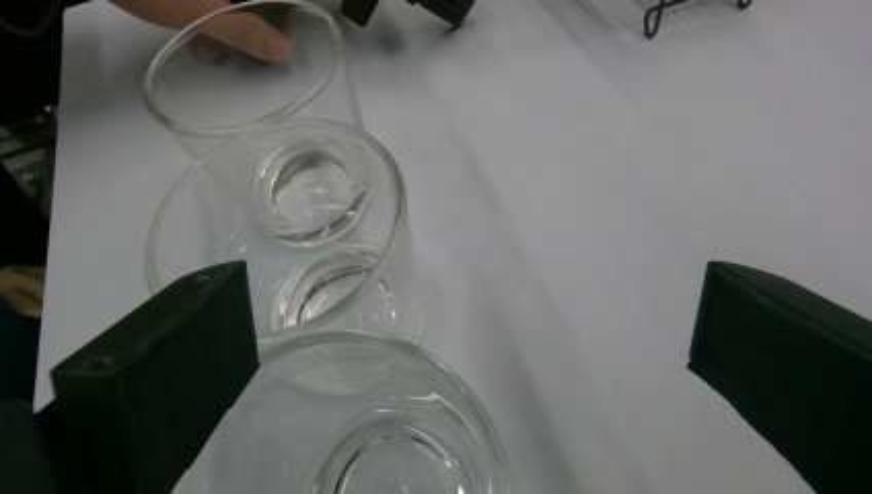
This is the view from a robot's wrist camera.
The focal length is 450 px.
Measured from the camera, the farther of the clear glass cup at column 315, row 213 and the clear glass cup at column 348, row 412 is the clear glass cup at column 315, row 213.
